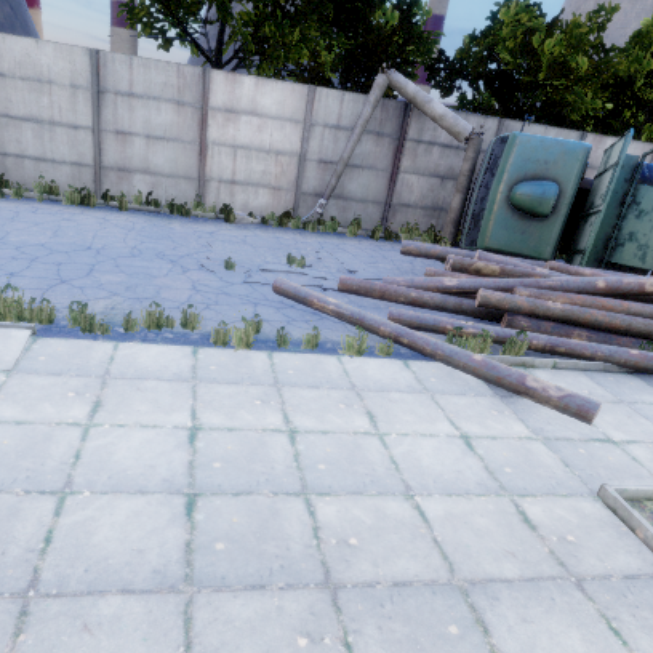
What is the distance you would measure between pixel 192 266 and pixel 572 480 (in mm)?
7743

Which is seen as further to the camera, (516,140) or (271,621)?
(516,140)

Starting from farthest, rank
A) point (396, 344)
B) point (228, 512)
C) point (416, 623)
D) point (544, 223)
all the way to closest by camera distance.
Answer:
point (544, 223)
point (396, 344)
point (228, 512)
point (416, 623)

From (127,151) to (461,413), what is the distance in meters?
12.7

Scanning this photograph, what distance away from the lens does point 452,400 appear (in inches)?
261

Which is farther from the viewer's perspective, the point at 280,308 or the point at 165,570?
the point at 280,308

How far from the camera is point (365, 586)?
11.6ft

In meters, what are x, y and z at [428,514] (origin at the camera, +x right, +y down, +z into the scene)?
(0.89, 1.67, 4.43)

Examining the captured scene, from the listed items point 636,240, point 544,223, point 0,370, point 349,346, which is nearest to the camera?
point 0,370

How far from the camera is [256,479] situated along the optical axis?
446cm

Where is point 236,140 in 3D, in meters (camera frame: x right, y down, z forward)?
(-2.67, -5.28, 15.33)

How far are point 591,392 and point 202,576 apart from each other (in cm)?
639

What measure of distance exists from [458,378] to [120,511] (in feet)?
16.4

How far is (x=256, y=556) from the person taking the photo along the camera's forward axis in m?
3.63

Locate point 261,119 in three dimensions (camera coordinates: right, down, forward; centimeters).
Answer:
(-191, -582, 1531)

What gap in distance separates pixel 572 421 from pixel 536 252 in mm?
7577

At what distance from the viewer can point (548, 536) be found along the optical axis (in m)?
4.44

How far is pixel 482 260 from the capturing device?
1079cm

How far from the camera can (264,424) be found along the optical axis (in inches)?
210

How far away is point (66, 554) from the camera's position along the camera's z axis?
3.32 meters

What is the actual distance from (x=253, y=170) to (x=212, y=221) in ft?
7.27

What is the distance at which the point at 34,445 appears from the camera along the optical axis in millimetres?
4345

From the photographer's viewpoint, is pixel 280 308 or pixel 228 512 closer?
pixel 228 512
